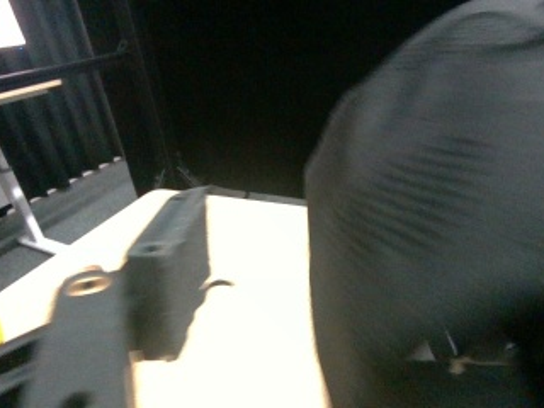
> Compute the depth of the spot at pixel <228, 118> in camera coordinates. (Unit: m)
1.096 m
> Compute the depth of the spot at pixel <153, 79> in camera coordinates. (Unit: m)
1.092 m
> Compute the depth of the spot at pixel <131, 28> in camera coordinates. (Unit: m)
1.011 m
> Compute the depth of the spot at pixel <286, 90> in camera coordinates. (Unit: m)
0.967 m
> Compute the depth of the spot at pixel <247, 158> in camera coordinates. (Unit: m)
1.137 m
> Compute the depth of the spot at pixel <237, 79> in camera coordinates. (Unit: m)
1.016 m
